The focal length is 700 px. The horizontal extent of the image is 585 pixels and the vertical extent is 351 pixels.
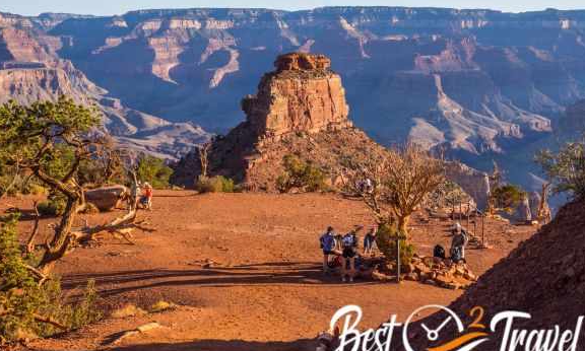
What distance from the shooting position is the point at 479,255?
2698 centimetres

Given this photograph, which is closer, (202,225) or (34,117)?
(34,117)

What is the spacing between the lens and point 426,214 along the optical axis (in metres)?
35.2

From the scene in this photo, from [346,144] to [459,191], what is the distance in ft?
68.7

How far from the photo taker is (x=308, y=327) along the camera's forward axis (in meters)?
17.5

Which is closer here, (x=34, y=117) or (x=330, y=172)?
(x=34, y=117)

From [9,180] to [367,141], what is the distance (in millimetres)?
62054

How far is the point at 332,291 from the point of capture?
69.1ft

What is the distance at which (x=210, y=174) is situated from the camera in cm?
6237

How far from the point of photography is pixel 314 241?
28.3 m

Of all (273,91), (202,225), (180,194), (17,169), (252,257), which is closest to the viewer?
(17,169)

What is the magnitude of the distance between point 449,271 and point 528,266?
10.8 m

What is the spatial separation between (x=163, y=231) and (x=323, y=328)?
13.4 meters

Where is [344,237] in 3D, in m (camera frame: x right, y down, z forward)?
(1.65, 1.98, 22.29)

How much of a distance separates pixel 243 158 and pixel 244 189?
506 inches

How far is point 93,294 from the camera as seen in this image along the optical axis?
18.7 m

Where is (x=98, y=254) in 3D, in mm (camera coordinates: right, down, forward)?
(-6993, 2830, 25214)

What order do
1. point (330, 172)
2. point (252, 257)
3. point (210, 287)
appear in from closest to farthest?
point (210, 287), point (252, 257), point (330, 172)

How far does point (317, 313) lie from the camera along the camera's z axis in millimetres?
18715

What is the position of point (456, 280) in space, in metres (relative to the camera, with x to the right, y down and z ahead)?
(5.27, 3.38, 22.70)

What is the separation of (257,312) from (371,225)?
1362cm

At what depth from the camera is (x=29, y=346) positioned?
1348 centimetres

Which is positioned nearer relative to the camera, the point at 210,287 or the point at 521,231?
the point at 210,287
